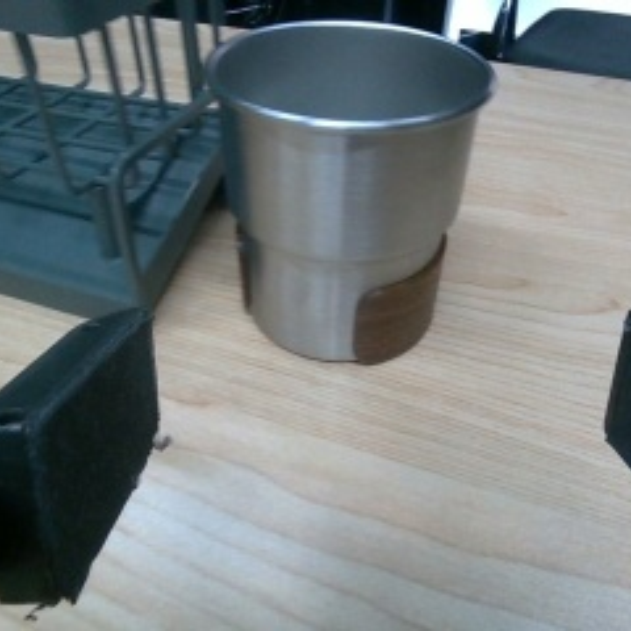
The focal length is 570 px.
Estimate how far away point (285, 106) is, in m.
0.189
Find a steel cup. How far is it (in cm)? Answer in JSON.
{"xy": [348, 185], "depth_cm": 13.7}
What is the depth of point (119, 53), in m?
0.400
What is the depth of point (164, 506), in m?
0.147
